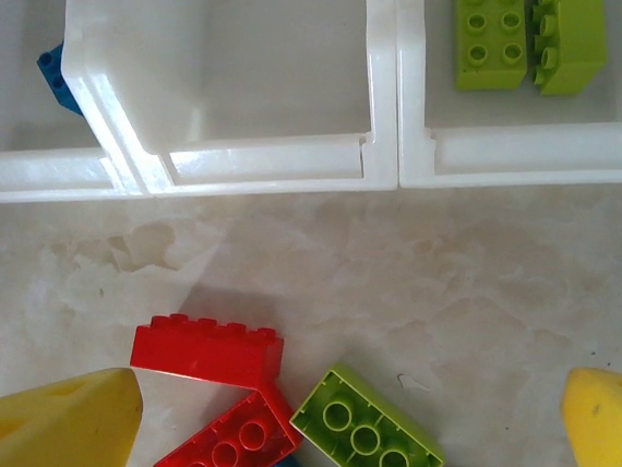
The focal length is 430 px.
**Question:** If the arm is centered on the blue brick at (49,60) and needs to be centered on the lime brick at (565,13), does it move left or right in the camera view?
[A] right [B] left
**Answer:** [A] right

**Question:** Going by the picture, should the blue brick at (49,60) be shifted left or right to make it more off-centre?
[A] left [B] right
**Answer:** [A] left

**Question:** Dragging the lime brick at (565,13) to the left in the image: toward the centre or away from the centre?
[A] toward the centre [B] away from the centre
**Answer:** [A] toward the centre

